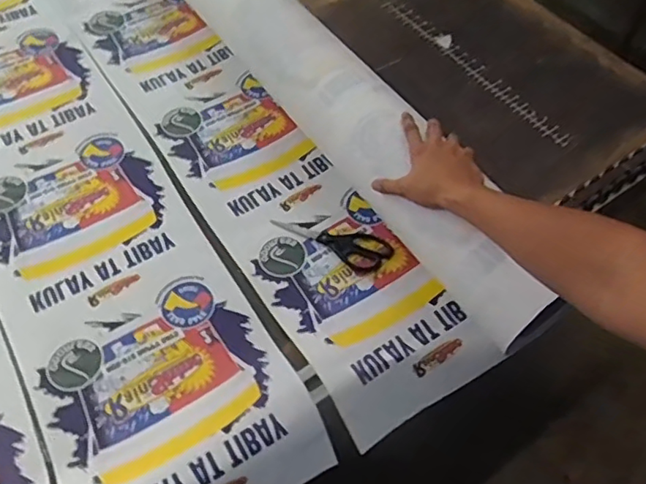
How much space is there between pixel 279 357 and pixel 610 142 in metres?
0.703

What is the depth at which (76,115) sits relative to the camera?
107.8cm

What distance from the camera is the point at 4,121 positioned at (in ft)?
3.511

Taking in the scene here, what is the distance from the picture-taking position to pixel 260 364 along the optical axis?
786mm

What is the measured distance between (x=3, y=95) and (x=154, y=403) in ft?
2.354

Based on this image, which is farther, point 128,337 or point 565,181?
point 565,181

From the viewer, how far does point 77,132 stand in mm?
1051

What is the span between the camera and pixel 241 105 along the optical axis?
3.620 feet

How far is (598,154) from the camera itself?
103.8 centimetres

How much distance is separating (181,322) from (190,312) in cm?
1.9

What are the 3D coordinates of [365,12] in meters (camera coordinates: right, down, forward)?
(0.097, -0.522, 1.307)

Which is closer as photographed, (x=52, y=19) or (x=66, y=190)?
(x=66, y=190)

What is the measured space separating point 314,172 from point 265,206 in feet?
0.343

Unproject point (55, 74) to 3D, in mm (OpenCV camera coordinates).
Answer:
(-529, -331, 1150)

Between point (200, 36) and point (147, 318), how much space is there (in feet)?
2.146

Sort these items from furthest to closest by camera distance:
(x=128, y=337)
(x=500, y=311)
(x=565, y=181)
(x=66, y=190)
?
(x=565, y=181)
(x=66, y=190)
(x=128, y=337)
(x=500, y=311)

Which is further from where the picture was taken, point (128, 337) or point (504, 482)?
point (504, 482)

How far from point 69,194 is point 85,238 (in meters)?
0.103

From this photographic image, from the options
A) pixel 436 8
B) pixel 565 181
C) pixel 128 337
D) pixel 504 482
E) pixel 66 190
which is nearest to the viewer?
pixel 128 337

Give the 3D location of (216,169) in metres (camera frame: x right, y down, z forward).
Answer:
(-0.185, -0.125, 0.999)

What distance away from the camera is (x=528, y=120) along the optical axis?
41.35 inches

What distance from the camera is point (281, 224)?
935 millimetres

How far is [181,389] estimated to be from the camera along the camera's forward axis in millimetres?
780
